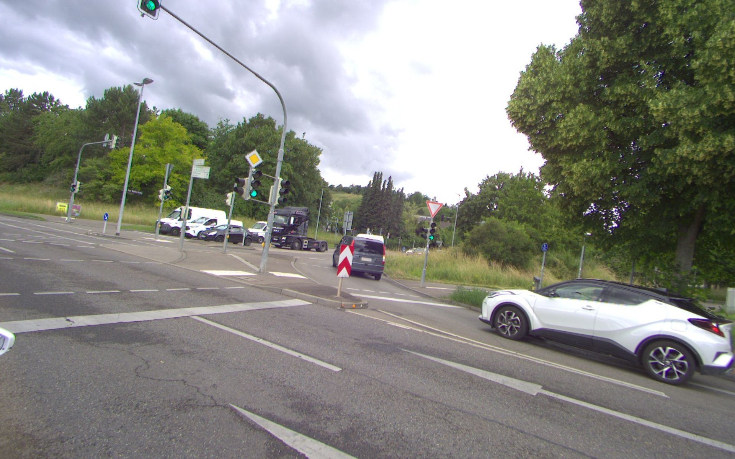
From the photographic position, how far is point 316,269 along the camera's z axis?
18.1 meters

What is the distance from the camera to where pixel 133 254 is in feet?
42.5

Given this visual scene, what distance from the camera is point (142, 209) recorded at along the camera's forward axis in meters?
44.9

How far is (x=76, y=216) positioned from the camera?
32.9 meters

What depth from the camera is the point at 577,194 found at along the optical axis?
9891mm

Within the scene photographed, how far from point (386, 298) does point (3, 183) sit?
216 ft

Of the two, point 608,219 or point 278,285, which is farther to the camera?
point 608,219

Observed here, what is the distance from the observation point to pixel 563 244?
31.8m

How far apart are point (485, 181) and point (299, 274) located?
1469 inches

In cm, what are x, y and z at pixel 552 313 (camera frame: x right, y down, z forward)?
(362, 139, 748)

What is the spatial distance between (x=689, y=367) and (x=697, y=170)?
3879mm

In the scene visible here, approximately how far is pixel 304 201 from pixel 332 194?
11.2 meters

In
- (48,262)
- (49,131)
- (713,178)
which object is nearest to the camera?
(713,178)

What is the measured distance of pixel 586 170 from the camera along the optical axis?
9353 millimetres

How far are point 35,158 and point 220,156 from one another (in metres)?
25.5

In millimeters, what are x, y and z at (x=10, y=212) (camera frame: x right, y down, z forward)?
(-26331, -1910, 27716)

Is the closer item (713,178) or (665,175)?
(713,178)

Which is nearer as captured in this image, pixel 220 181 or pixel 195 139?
pixel 220 181

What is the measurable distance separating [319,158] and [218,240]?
36.0 metres

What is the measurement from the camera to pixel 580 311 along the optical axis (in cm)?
715

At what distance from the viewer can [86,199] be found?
143 ft

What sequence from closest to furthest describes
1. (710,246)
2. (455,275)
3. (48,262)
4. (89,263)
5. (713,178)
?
(713,178) → (48,262) → (89,263) → (710,246) → (455,275)

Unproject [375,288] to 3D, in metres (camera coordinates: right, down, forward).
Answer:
(0.24, 1.79, 14.32)
